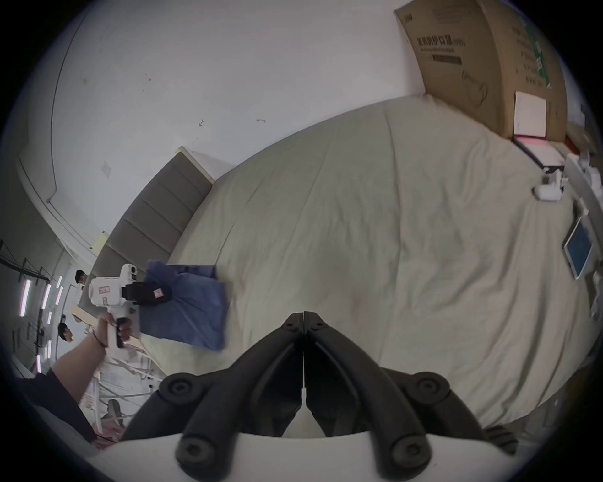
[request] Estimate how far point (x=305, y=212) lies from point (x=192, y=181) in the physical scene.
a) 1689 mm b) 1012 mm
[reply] b
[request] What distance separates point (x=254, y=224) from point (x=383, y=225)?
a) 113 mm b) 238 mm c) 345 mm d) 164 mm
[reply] c
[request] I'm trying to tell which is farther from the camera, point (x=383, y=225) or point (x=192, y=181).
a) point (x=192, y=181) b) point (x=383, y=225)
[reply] a
